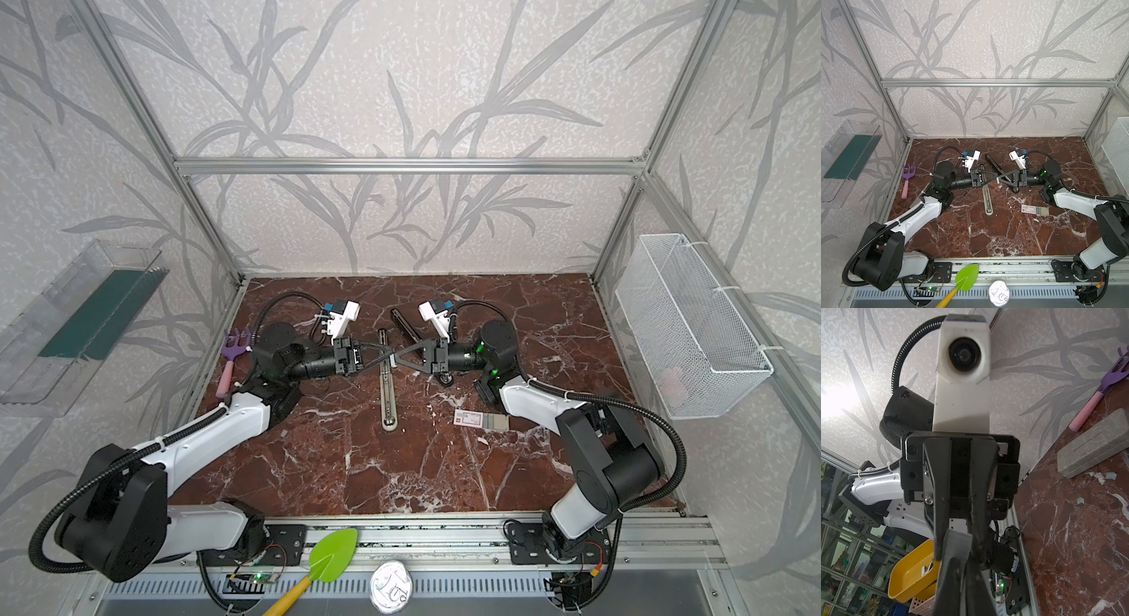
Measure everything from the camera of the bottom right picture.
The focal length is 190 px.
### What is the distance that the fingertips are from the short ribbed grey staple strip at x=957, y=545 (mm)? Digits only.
14

